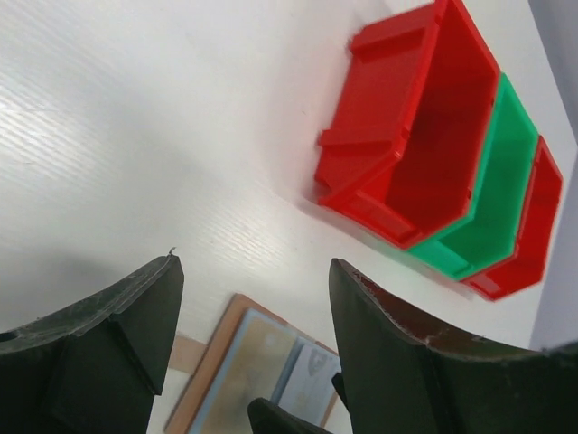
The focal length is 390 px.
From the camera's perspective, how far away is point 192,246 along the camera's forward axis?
25.1 cm

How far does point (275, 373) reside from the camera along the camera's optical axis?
29.6 centimetres

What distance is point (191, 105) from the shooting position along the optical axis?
242 mm

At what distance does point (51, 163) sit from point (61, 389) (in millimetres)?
163

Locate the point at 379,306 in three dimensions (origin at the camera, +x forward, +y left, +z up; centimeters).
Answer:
(9.5, -2.2, -2.2)

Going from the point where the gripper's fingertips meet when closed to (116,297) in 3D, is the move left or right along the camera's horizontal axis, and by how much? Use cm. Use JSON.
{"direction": "left", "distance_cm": 3.0}

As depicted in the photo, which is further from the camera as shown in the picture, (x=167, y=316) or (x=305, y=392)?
(x=305, y=392)

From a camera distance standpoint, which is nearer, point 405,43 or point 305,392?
point 405,43

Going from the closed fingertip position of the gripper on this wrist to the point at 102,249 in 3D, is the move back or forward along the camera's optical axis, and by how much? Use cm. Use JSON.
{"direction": "forward", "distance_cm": 6.3}

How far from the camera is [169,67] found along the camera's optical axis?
0.23 m

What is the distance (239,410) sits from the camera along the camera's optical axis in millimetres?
277

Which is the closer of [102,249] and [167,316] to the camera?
[167,316]

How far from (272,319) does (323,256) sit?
0.07 meters

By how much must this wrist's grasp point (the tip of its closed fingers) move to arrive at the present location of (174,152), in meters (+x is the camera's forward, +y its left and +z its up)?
(0.088, 0.057, 0.058)

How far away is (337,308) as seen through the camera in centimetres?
13.1

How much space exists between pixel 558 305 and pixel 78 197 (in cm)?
86.6

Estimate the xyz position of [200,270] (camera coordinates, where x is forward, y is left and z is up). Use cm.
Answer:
(25.7, 5.9, -3.6)

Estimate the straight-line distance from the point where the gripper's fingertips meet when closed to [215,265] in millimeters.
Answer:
122

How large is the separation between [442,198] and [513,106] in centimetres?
12.8

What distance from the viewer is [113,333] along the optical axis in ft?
0.27

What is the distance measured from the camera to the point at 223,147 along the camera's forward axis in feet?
0.86

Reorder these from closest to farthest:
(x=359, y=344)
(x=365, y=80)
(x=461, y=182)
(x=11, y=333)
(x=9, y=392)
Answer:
(x=9, y=392)
(x=11, y=333)
(x=359, y=344)
(x=365, y=80)
(x=461, y=182)

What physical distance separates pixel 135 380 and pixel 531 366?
90 mm

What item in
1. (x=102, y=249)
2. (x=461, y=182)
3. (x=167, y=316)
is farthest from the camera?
(x=461, y=182)

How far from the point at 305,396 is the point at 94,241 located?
0.21 meters

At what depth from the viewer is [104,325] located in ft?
0.26

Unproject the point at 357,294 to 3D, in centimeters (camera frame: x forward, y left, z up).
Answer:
(10.4, -1.8, -2.0)
